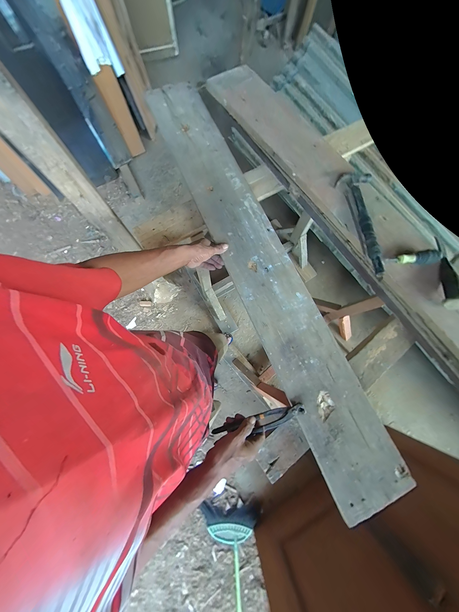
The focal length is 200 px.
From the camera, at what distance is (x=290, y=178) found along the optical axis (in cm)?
65.6

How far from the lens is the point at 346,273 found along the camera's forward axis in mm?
1496

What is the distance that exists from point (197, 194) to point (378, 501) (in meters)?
0.910

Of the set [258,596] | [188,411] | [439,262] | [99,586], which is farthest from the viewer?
[258,596]

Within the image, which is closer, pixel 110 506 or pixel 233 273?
pixel 110 506

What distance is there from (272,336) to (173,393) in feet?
0.980

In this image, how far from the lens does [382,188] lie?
1.389 meters

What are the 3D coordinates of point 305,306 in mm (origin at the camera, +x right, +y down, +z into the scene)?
(210, 2, 547)

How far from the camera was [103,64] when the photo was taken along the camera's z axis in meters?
1.237

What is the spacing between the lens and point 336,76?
4.831ft

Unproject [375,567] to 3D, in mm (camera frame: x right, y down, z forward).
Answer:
(640, 1149, 871)

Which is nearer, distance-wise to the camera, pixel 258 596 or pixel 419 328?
pixel 419 328

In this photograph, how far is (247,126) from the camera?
68.9cm

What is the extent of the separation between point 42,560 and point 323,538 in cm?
149.1

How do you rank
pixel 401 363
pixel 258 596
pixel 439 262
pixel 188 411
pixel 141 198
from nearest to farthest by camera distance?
1. pixel 188 411
2. pixel 439 262
3. pixel 258 596
4. pixel 401 363
5. pixel 141 198

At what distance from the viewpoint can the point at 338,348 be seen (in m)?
0.524

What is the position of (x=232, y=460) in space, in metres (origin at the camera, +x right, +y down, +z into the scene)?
(0.005, 0.302, 0.387)

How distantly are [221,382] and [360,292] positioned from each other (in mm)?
1160

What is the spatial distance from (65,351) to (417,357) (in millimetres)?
1893

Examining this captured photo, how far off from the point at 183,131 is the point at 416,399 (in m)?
2.012

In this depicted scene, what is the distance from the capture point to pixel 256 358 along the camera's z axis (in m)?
1.371

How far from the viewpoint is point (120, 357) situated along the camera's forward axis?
233 millimetres
